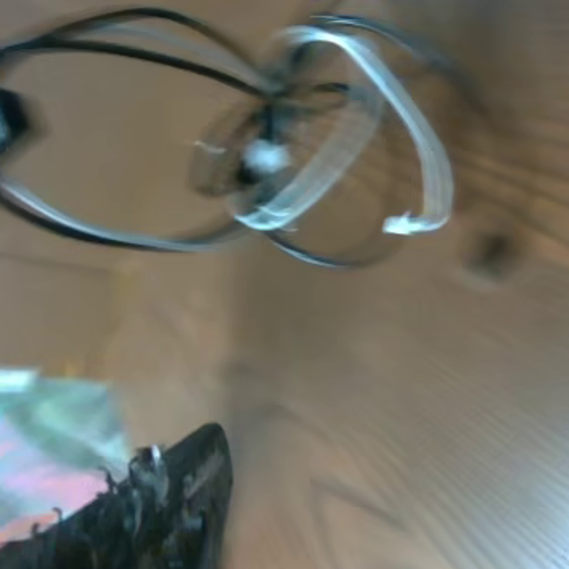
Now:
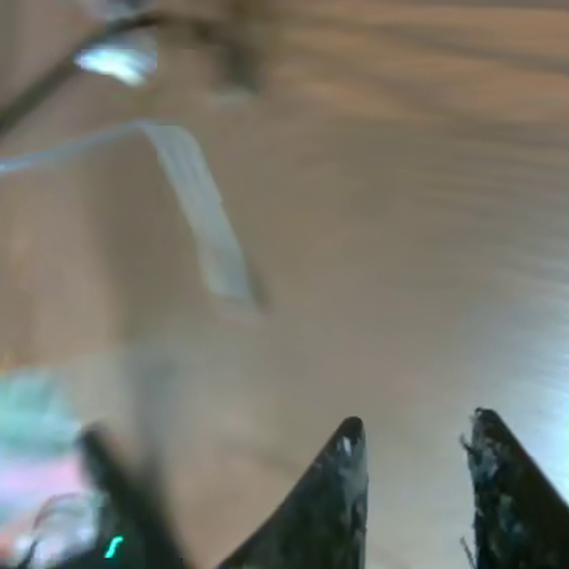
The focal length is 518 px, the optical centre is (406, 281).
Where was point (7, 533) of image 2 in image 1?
[9, 533]
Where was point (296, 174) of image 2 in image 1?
[466, 279]
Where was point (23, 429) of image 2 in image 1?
[63, 434]
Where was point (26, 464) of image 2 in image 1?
[52, 469]
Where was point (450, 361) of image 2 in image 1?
out of view
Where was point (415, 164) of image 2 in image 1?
out of view
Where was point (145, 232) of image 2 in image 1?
[287, 288]
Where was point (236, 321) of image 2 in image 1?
[365, 380]
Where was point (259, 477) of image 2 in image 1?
[348, 519]
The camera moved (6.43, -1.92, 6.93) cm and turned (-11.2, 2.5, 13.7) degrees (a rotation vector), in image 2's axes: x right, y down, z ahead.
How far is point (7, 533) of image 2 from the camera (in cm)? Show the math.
Same point in image 1: (9, 533)
Lens distortion: too large to triangulate
Estimated depth ~ 95.0 cm
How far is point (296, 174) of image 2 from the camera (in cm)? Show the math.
Same point in image 1: (466, 279)
Lens distortion: small
With the camera's turn undone = (466, 279) rotated by (11.2, -2.5, -13.7) degrees = (430, 166)
Parallax in x = 430 - 296 = 134 px
Pixels from centre = 430 - 406 = 24 px
Depth = (focal length * move right - pixels from centre * move ahead) / parallax = (518 * 6.43 - 24 * 6.93) / 134 = (3330.74 - 166.32) / 134 = 3164.42 / 134 = 23.6 cm
